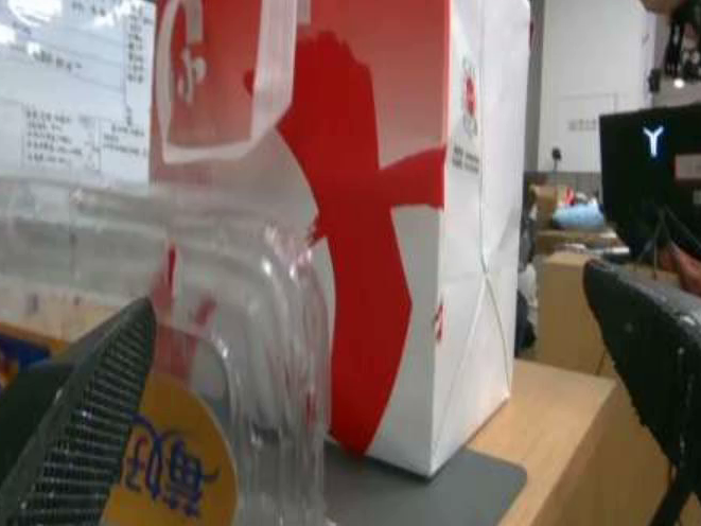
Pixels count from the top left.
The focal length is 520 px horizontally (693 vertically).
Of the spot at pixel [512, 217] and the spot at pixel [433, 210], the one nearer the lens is the spot at pixel [433, 210].
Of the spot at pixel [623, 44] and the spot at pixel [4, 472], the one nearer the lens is the spot at pixel [4, 472].
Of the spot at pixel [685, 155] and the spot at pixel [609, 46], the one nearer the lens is the spot at pixel [685, 155].
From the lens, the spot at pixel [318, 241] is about 13.9 inches away.
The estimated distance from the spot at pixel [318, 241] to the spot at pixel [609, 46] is 200.9 inches.
